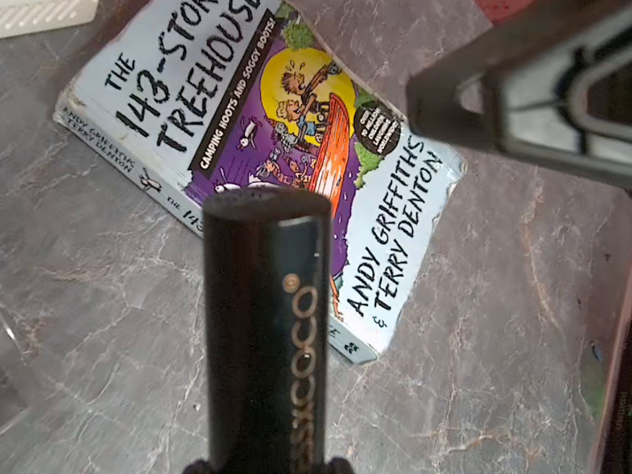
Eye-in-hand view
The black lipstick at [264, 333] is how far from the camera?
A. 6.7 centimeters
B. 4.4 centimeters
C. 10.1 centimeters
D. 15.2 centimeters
A
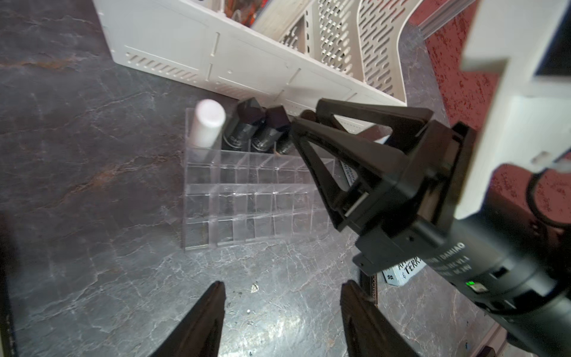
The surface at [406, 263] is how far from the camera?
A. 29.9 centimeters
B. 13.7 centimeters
A
